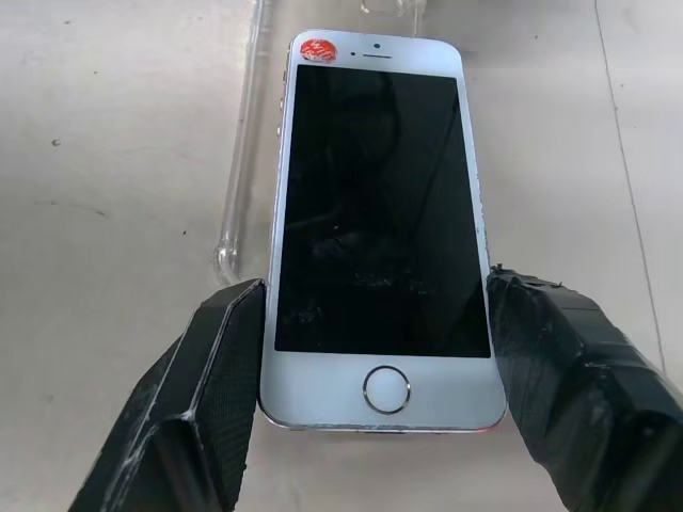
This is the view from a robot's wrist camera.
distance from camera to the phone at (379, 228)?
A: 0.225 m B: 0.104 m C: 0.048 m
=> B
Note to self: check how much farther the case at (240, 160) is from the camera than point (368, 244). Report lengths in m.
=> 0.026 m
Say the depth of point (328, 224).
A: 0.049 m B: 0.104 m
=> B
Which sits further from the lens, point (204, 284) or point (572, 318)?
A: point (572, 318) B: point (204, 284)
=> B
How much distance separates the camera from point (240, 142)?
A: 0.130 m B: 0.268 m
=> A
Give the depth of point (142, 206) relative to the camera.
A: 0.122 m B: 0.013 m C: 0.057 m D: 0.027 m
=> A
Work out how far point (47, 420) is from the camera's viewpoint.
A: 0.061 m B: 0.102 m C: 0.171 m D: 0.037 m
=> B
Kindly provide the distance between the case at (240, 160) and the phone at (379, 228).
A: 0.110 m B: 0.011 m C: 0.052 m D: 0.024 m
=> C
